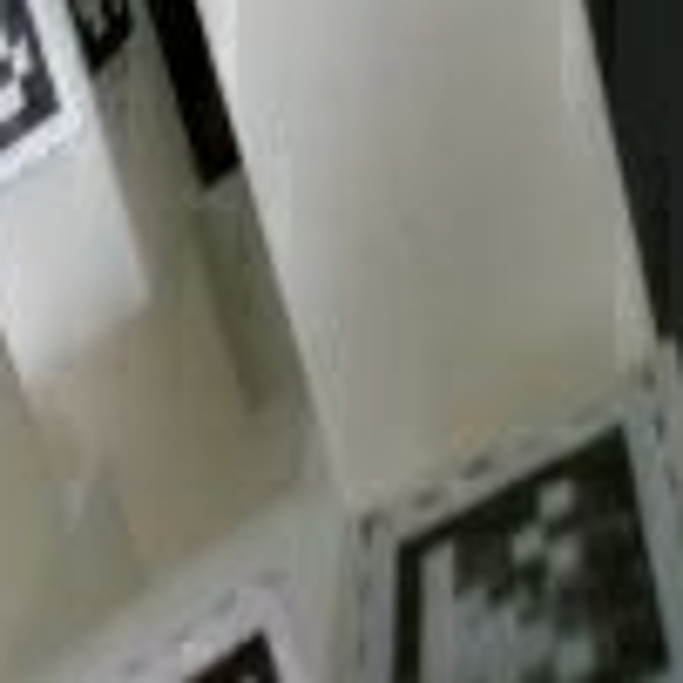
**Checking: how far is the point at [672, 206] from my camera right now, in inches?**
The depth is 7.6 inches.

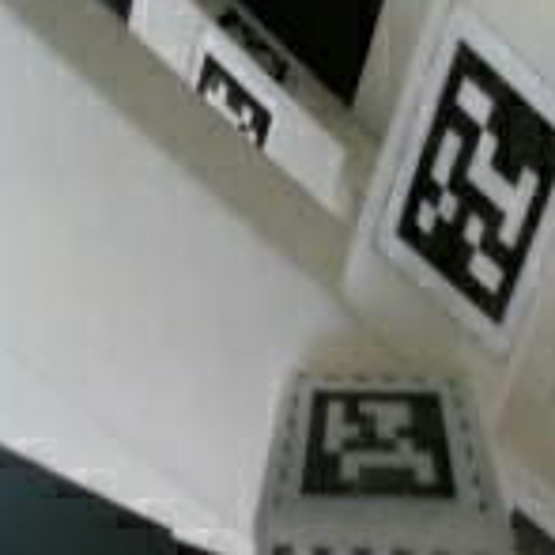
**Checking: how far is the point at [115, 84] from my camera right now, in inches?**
The depth is 3.9 inches.

